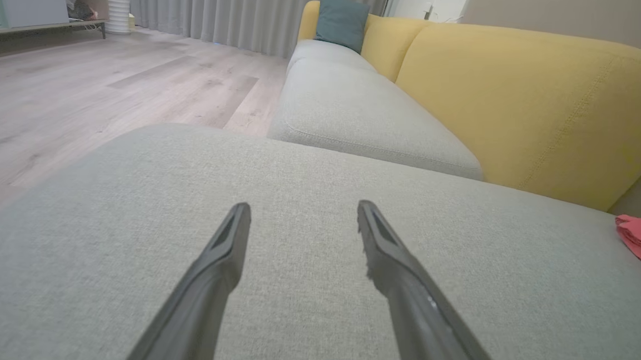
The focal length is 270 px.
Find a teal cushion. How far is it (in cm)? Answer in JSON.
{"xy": [343, 13], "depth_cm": 244.2}
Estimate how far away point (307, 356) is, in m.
0.185
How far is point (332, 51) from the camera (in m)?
1.952
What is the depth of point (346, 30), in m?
2.469
